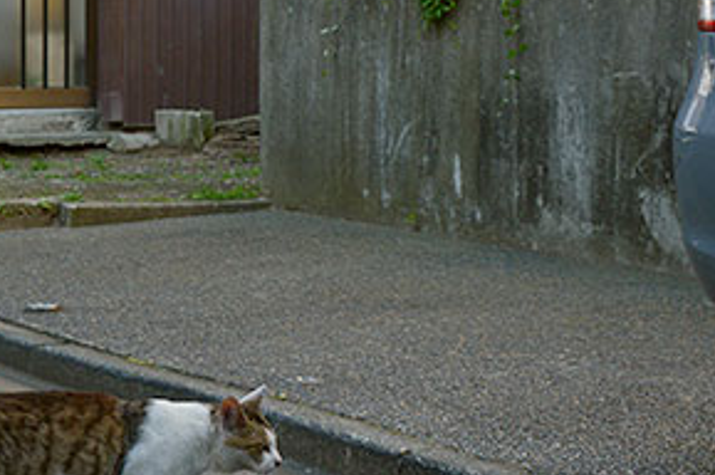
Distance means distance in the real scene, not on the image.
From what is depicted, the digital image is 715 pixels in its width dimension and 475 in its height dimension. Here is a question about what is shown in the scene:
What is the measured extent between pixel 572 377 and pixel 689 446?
3.85 feet

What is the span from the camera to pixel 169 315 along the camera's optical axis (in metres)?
9.12

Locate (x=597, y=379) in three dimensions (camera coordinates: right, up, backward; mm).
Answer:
(796, -472, -7288)

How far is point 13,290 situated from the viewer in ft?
32.9

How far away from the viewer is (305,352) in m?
8.08

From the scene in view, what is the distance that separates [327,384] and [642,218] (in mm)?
2694

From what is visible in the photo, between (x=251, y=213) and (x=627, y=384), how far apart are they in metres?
5.63

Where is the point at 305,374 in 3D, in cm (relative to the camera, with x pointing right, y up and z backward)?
(-18, -48, -762)

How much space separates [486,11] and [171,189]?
3.50m

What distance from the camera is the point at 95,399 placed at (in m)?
5.09

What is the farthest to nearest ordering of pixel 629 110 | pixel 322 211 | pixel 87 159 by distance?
pixel 87 159, pixel 322 211, pixel 629 110

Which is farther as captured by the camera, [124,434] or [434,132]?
[434,132]

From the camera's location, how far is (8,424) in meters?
4.94

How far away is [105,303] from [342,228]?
2346 millimetres

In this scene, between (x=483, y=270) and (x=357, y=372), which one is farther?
(x=483, y=270)

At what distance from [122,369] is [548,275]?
2478mm

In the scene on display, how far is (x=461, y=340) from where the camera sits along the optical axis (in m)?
8.17

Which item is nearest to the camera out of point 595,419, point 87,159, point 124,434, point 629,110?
point 124,434

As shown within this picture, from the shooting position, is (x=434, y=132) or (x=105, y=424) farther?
(x=434, y=132)

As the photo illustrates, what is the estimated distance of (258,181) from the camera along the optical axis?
13715 millimetres

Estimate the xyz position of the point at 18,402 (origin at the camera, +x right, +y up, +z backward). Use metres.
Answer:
(-0.78, -0.38, -5.02)

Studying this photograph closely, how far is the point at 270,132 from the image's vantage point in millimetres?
12737

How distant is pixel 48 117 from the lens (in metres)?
16.4
